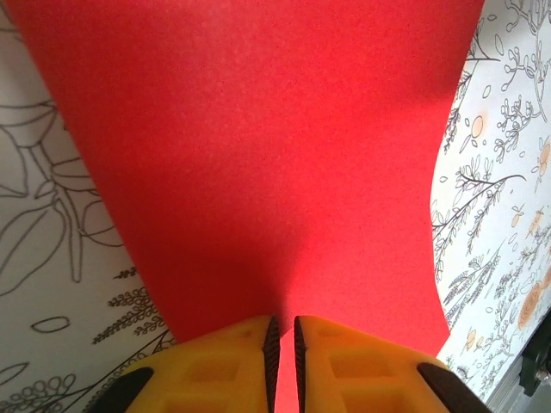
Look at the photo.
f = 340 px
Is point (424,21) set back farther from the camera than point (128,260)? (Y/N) Y.
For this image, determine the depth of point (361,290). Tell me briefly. About 4.4 inches from the camera.
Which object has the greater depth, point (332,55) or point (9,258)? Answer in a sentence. That would be point (332,55).
